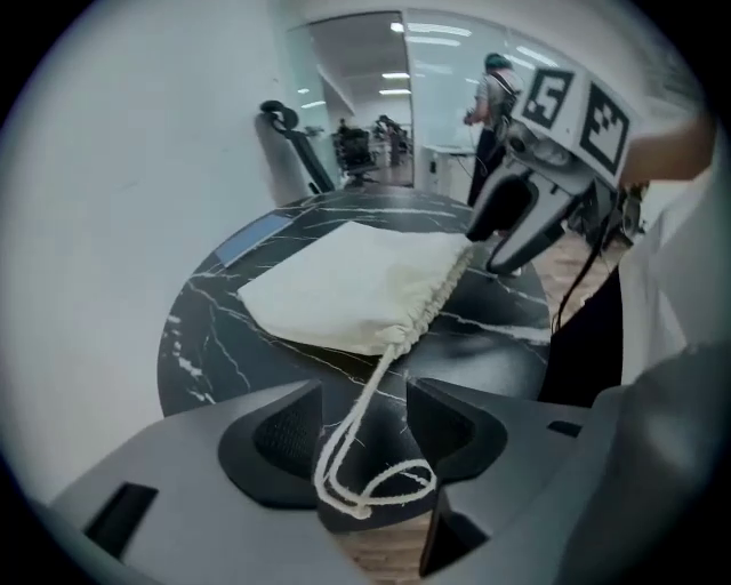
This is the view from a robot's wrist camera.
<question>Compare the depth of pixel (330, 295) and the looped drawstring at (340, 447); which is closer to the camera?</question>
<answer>looped drawstring at (340, 447)</answer>
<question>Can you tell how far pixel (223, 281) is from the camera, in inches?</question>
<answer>12.2</answer>
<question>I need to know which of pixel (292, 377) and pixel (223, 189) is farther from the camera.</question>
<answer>pixel (223, 189)</answer>
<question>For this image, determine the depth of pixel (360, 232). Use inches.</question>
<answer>13.2</answer>
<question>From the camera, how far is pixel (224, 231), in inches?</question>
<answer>19.0</answer>
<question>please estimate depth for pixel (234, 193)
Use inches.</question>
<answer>20.1</answer>
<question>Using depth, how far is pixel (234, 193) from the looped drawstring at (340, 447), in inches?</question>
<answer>31.6</answer>
